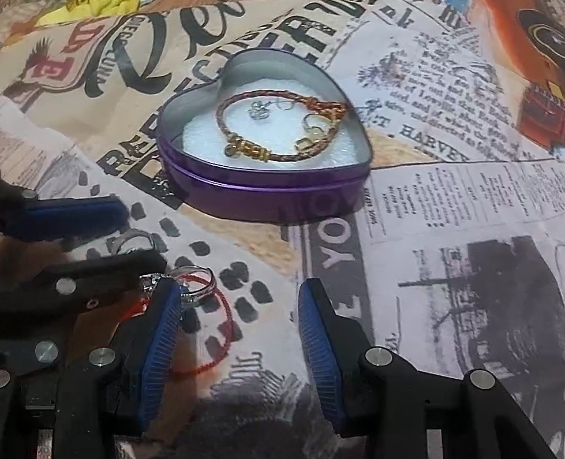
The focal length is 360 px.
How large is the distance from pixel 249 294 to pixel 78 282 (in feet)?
0.220

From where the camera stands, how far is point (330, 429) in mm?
114

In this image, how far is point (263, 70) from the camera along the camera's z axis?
0.625 feet

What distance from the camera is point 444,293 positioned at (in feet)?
0.501

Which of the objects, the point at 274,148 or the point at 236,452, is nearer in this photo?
the point at 236,452

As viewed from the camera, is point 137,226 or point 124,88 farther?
point 124,88

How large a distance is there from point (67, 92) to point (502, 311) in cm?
32.5

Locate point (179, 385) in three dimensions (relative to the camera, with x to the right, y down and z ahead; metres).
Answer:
(-0.035, 0.056, 0.114)

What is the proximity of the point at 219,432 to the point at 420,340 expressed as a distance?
0.290 feet

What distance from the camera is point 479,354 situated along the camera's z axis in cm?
13.5

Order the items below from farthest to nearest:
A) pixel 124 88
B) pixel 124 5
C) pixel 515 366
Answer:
1. pixel 124 5
2. pixel 124 88
3. pixel 515 366

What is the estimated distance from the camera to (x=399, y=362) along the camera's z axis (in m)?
0.081

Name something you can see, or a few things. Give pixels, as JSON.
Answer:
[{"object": "red cord", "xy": [215, 323]}]

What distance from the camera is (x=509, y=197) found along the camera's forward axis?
7.27 inches

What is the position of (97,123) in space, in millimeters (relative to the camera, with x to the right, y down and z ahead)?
(-123, -70, 209)

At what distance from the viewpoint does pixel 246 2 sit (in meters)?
0.309

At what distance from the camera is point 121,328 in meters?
0.089

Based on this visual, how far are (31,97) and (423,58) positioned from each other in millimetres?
313
